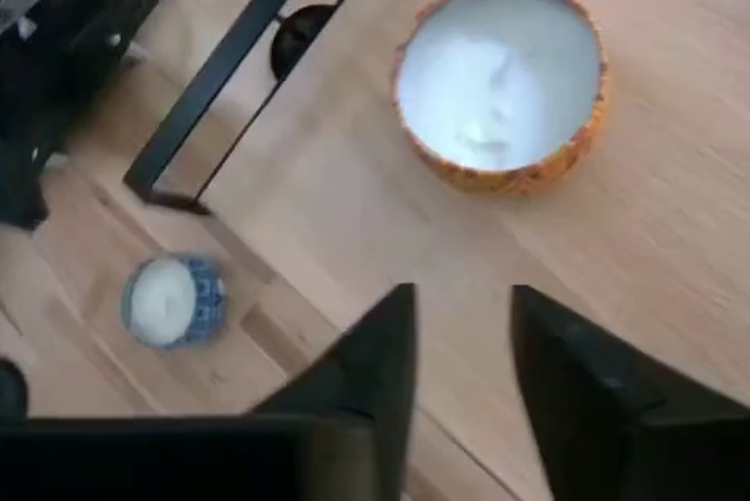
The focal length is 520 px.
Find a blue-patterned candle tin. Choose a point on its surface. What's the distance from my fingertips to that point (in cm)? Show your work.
Where the fingertips would meet: pixel (473, 304), depth ≈ 10.9 cm
Blue-patterned candle tin: pixel (210, 293), depth ≈ 33.4 cm
Ahead = object depth - fingertip depth = 33.4 - 10.9 = 22.5 cm
Right of the fingertips ≈ -14.9 cm
Down from the fingertips ≈ 3.2 cm
Straight-line distance = √(ahead² + right² + down²) = √(22.5² + (-14.9)² + 3.2²) = 27.2 cm
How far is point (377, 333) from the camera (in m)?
0.080
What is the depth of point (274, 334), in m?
0.344
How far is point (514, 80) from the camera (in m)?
0.140
